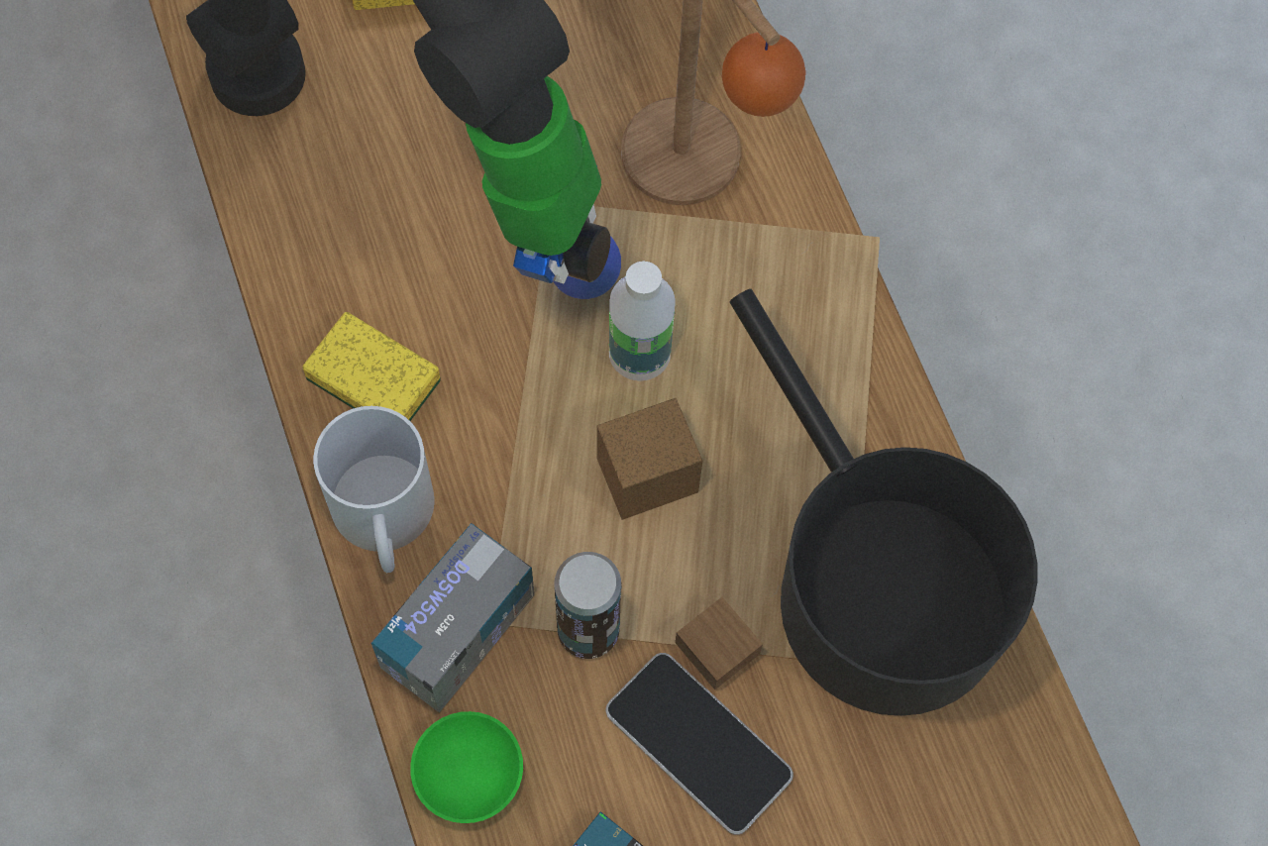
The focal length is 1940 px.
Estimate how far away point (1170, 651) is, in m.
2.37
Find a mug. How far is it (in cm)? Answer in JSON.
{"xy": [374, 474], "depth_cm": 169.9}
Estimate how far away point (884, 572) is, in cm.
167.1
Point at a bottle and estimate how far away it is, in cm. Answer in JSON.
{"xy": [641, 323], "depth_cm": 163.7}
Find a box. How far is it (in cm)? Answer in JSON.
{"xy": [454, 617], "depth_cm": 157.1}
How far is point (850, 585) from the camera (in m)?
1.67
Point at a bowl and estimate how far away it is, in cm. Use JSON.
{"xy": [467, 767], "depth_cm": 160.2}
